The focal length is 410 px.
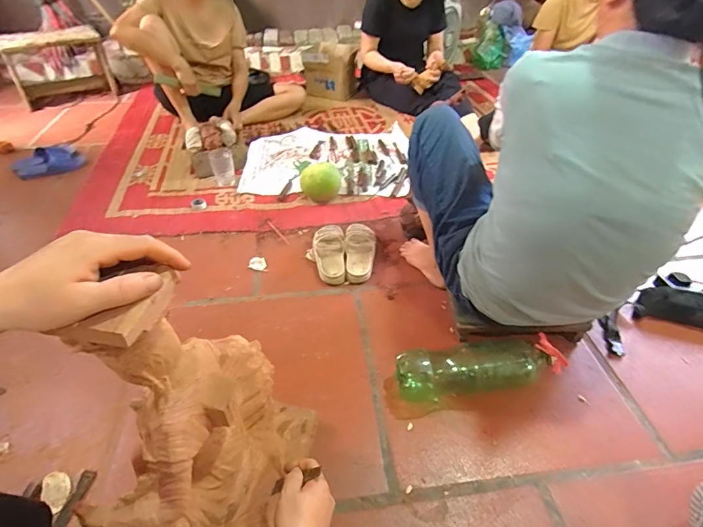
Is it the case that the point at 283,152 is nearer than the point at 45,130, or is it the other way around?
the point at 283,152

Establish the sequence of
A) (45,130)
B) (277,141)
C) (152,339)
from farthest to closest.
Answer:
(45,130)
(277,141)
(152,339)

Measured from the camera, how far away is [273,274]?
1144 millimetres

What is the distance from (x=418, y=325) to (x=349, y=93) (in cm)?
161.4

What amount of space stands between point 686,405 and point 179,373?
3.183 ft

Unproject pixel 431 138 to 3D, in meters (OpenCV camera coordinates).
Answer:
(0.175, -0.275, 0.898)

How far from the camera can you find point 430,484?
0.725m

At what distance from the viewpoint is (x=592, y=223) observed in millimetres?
651

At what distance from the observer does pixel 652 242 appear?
0.644 m

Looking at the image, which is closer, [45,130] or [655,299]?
[655,299]

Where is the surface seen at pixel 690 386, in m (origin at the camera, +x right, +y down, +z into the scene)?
(0.719, 0.260, 0.864)

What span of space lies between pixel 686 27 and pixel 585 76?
0.121 meters

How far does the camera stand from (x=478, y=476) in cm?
73.1

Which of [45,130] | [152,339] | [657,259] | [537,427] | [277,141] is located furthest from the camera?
[45,130]

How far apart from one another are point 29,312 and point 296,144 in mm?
1536

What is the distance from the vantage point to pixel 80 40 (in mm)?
2182

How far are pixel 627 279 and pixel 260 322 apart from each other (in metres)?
0.768

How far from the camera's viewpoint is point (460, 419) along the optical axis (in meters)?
0.808

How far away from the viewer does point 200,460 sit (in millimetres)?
477

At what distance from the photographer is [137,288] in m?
0.326

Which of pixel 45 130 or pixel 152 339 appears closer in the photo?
pixel 152 339

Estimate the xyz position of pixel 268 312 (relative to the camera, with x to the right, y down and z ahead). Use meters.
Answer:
(-0.209, 0.123, 1.029)

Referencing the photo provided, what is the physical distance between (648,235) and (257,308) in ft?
2.709
